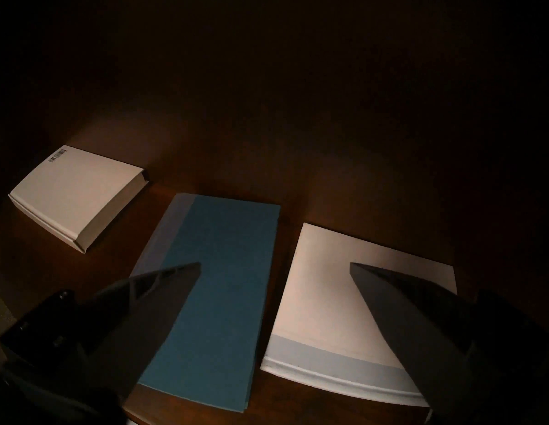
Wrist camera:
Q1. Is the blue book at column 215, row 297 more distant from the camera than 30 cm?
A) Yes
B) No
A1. B) No

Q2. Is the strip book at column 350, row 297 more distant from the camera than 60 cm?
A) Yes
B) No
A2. B) No

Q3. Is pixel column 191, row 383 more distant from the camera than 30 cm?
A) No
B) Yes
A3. A) No

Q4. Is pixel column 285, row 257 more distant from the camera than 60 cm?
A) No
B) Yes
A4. A) No

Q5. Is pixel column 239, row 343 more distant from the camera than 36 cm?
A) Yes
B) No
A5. B) No

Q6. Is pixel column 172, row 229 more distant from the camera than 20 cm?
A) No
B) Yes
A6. B) Yes

